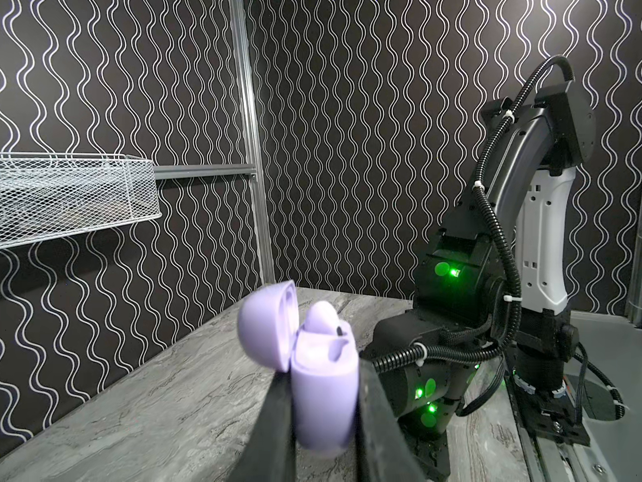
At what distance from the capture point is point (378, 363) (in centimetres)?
21.8

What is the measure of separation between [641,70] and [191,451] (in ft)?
3.387

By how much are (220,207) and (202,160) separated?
14.3 cm

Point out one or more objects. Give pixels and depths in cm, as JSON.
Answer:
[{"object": "lavender case", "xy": [322, 409], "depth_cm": 7.5}]

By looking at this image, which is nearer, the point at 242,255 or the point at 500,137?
the point at 500,137

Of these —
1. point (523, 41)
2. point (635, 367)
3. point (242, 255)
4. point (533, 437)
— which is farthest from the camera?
point (242, 255)

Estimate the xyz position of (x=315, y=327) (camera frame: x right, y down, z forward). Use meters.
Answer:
(-0.002, 0.026, 0.091)

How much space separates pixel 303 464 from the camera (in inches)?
15.06

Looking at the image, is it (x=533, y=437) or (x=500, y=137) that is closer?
(x=500, y=137)

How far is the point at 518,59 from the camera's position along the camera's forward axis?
574mm

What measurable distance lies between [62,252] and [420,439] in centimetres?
66.4

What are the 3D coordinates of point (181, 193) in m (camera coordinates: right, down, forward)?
(-0.382, -0.123, 0.744)

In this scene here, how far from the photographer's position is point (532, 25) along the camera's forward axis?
21.67 inches

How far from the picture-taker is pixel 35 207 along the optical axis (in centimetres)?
38.9

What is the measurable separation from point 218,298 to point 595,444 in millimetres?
855

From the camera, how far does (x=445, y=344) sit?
0.239 metres

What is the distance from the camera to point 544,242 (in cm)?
36.5

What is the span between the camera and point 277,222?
1.005 m
